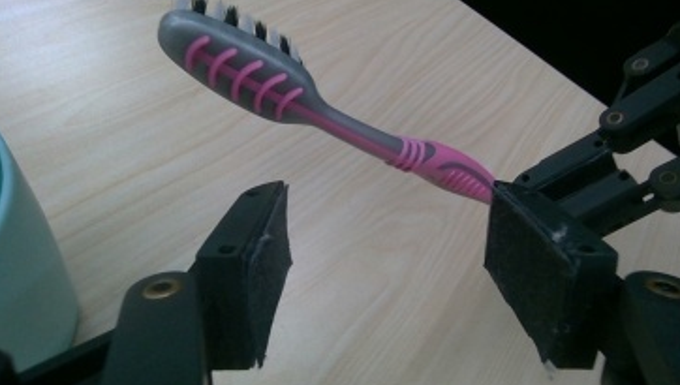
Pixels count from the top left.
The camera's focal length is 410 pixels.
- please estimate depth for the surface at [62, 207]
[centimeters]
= 20.5
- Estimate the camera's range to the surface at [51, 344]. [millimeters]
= 150
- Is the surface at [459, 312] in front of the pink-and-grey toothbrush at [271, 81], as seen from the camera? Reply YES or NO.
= NO
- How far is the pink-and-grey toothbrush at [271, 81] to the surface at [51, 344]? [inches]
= 5.2
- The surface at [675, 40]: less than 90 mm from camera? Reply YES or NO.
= NO
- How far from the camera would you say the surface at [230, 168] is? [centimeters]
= 24.3
